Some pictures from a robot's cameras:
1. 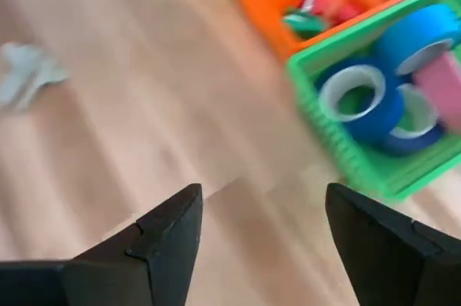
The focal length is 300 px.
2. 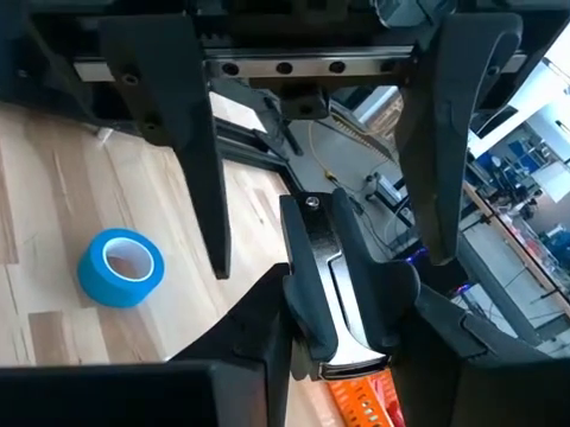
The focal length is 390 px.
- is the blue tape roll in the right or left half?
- left
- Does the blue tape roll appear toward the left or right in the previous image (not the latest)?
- right
